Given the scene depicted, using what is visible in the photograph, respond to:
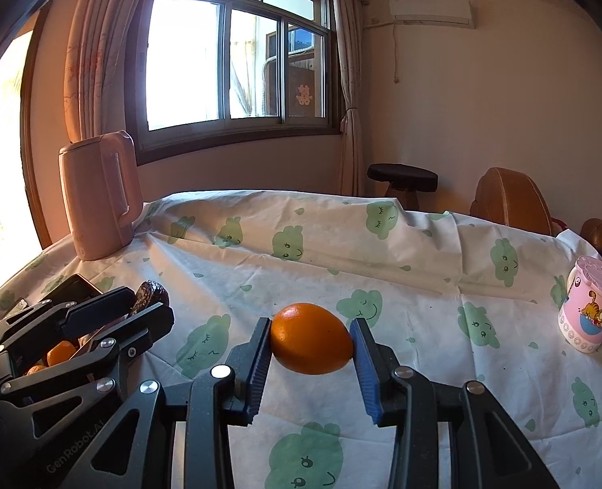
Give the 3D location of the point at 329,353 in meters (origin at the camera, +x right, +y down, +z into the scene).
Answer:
(0.012, 0.046, 0.097)

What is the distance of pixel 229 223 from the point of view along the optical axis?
0.352 meters

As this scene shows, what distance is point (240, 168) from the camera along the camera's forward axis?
142.4cm

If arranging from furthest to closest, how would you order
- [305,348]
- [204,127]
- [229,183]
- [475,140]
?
1. [475,140]
2. [229,183]
3. [204,127]
4. [305,348]

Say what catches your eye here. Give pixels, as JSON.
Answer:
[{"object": "window", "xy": [235, 59]}]

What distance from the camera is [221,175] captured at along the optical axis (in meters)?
1.332

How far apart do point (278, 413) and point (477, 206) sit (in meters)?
1.899

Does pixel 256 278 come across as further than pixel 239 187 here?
No

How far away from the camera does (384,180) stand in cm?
183.2

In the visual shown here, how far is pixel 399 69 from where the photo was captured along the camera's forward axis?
1780 mm

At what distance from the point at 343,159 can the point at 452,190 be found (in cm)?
107.0

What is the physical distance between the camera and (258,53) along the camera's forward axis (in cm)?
134.3

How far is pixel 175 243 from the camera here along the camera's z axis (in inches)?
13.54

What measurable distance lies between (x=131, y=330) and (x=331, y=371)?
9.8cm

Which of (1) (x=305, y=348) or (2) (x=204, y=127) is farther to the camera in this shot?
(2) (x=204, y=127)

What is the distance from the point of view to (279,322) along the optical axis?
0.349 feet

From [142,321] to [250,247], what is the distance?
0.236m

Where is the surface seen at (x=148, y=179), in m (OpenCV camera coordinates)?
(-0.732, -0.325, 1.001)
